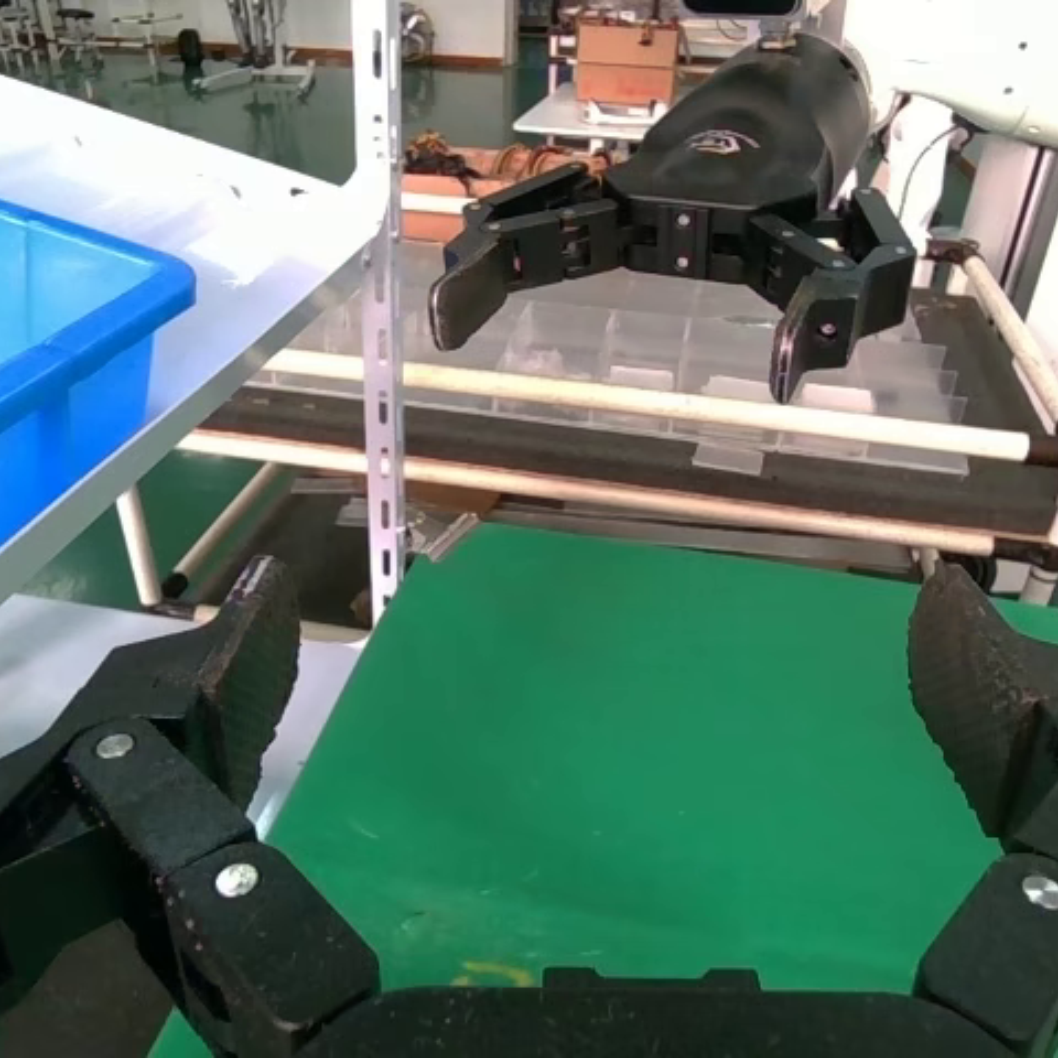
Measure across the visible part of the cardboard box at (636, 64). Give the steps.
Actual span ≈ 30.6 cm
Endpoints: (576, 62), (675, 66)
Span in pixels = √((675 - 576)² + (66 - 62)²) = 99 px
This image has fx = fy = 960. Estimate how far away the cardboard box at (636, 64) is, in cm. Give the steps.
Distance = focal length · actual span / span in pixels = 960 · 30.6 / 99 = 296.7 cm
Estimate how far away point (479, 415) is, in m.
1.102
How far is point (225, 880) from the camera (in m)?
0.088
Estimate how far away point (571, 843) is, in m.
0.565
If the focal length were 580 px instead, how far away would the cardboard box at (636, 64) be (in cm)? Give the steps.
Distance = focal length · actual span / span in pixels = 580 · 30.6 / 99 = 179.3 cm
